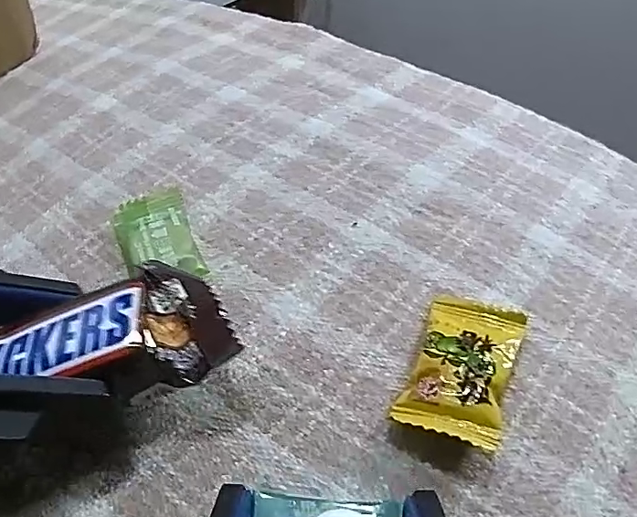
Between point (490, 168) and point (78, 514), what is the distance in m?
0.179

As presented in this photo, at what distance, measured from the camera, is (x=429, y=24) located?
2.253 ft

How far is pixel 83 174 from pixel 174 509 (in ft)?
0.459

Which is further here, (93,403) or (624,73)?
(624,73)

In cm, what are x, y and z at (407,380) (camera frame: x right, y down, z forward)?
(2.3, 3.1, 14.3)

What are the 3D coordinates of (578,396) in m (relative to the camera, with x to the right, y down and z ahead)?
(0.072, 0.036, 0.139)

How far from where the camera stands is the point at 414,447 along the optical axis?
0.130 m

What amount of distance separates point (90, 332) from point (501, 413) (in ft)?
0.324

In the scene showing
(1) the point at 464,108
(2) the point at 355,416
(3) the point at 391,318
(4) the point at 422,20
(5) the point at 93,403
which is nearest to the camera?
(5) the point at 93,403

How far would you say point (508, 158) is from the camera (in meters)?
0.210

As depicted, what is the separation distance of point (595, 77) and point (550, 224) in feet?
1.656

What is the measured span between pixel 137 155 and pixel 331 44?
4.74 inches

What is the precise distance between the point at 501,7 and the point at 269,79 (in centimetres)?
48.5

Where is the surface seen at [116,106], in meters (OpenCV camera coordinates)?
(-0.091, -0.072, 0.241)

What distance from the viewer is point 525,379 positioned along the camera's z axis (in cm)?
14.3

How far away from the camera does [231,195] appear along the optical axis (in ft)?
0.634

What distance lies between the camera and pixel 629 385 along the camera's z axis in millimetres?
141

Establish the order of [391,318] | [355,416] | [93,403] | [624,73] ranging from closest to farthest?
1. [93,403]
2. [355,416]
3. [391,318]
4. [624,73]

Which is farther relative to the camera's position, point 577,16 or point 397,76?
point 577,16

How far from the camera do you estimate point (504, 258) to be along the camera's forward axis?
0.174 metres

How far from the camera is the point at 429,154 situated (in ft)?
0.688

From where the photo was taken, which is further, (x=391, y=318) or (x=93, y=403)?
(x=391, y=318)

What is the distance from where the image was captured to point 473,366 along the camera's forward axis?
134 mm
